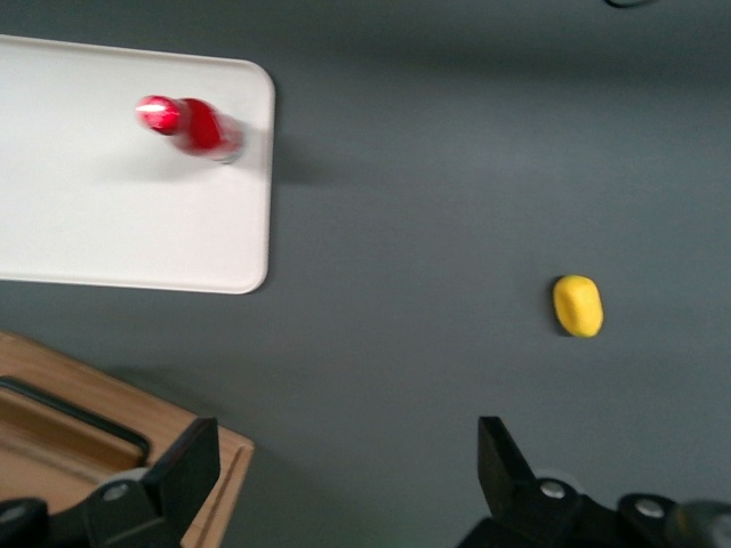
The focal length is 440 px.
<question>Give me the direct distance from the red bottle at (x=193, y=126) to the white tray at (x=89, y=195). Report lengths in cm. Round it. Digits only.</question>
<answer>23</answer>
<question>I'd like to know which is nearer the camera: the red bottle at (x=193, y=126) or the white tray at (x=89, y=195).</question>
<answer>red bottle</answer>
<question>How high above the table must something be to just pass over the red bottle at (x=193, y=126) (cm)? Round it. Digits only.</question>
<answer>17</answer>
